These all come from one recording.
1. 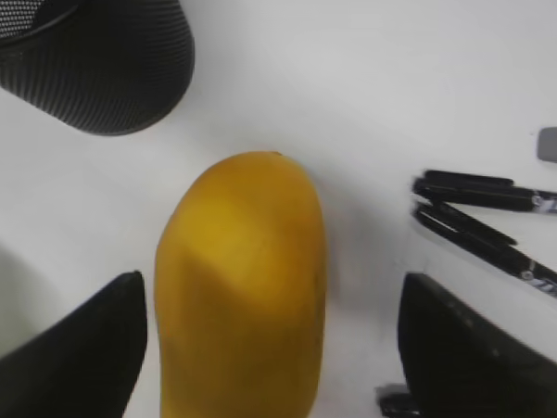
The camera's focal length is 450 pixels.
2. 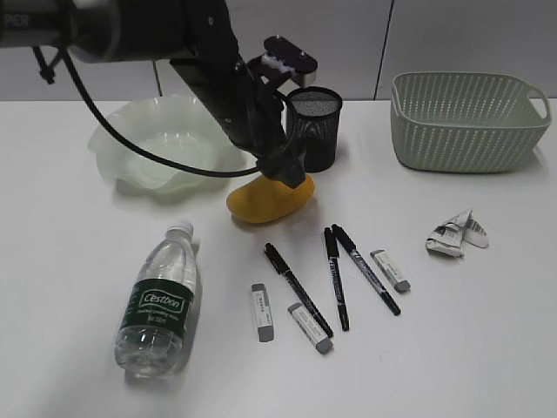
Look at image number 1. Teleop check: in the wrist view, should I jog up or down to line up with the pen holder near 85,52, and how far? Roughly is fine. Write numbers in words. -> Six centimetres up
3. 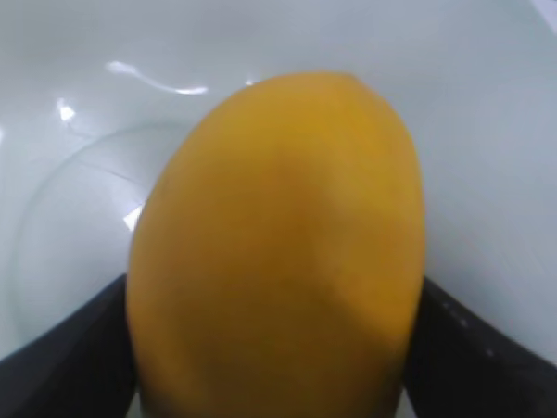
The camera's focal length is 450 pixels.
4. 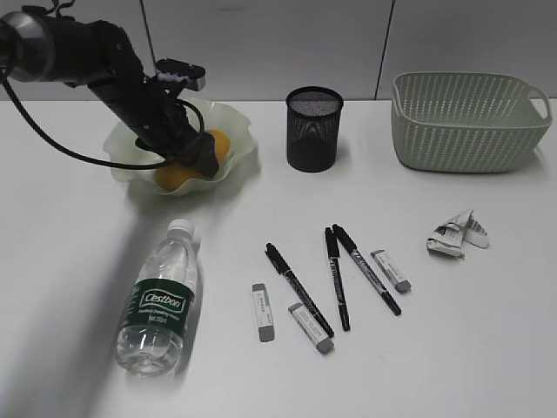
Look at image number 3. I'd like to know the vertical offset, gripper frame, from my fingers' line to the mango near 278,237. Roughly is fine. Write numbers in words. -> Three centimetres up
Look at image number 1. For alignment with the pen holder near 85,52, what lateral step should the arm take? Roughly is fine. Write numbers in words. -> Five centimetres left
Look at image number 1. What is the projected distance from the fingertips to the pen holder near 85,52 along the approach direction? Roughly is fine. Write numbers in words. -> Three centimetres
